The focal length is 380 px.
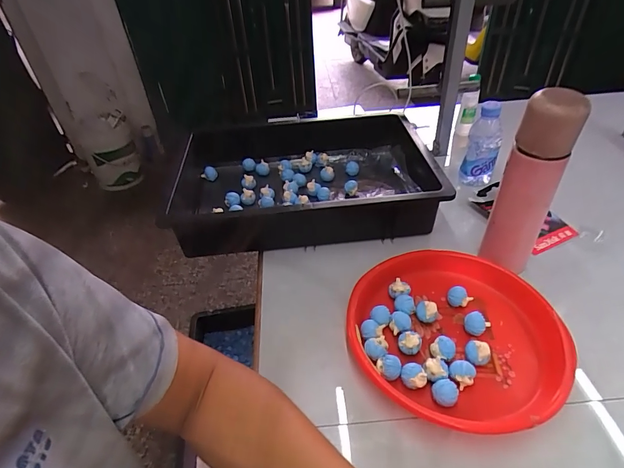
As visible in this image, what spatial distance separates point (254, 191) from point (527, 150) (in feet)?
1.469

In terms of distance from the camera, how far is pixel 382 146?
80.9 centimetres

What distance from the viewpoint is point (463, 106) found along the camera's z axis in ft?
2.776

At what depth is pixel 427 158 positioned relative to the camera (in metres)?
0.653

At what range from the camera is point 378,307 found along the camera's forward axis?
0.503 m

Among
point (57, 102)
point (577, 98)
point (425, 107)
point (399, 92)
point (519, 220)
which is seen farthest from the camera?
point (57, 102)

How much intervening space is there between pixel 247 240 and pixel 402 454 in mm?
352

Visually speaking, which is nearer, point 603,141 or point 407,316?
point 407,316

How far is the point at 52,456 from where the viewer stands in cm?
25.7

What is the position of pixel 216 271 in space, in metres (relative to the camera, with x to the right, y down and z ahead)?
(-0.400, 0.158, 1.597)

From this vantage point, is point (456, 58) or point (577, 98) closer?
point (577, 98)

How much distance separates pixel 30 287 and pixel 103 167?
196.1 cm

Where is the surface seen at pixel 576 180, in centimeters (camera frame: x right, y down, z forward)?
(51.1, -10.4, 73.9)

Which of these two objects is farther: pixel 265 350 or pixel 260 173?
pixel 260 173

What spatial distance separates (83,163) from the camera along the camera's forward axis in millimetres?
2098

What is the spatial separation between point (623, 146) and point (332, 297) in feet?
2.403

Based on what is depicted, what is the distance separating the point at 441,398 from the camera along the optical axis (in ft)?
1.354

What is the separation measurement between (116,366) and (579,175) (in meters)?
0.838

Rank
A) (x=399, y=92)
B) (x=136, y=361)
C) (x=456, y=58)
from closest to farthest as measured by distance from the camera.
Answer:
(x=136, y=361) → (x=456, y=58) → (x=399, y=92)

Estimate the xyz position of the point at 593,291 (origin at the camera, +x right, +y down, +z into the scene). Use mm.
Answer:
(397, 81, 541)

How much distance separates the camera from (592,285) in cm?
54.9

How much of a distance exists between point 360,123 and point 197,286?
1037 millimetres

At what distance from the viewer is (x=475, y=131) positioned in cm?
69.5
